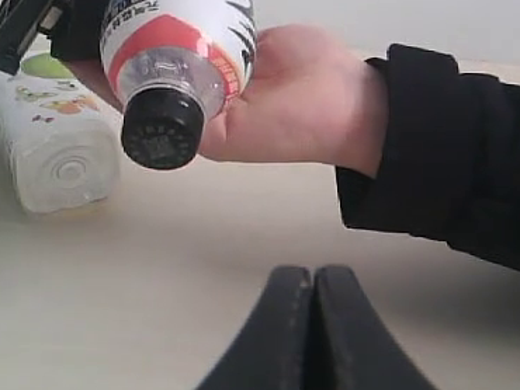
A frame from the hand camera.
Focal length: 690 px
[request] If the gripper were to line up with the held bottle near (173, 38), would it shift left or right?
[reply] left
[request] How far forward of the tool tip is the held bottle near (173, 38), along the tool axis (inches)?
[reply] 5.6
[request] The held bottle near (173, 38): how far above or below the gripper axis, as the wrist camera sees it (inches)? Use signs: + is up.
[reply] 0.6
